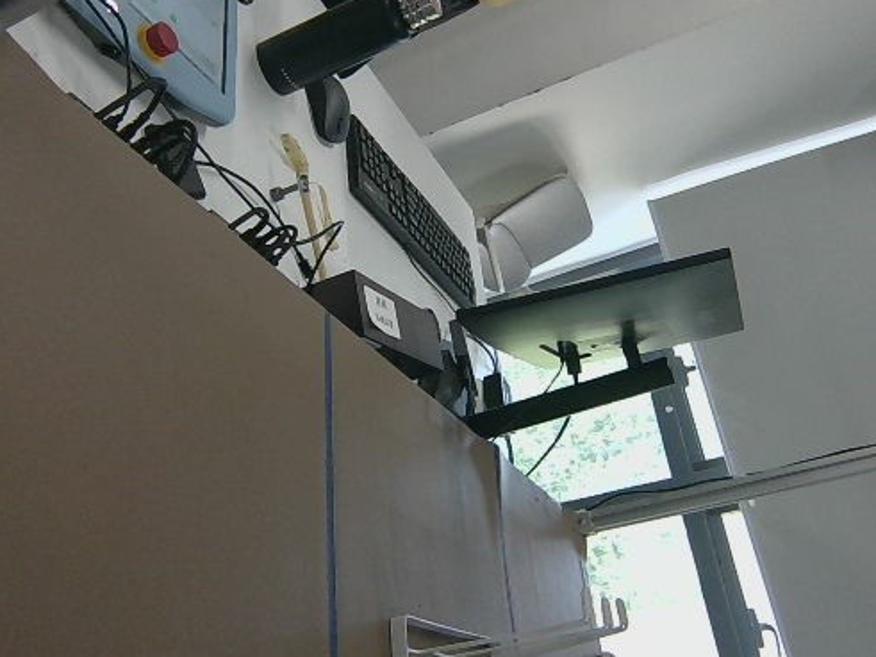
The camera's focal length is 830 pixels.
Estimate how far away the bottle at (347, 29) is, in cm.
96.4
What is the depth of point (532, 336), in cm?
108.8
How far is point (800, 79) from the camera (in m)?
2.328
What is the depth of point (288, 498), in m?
0.598
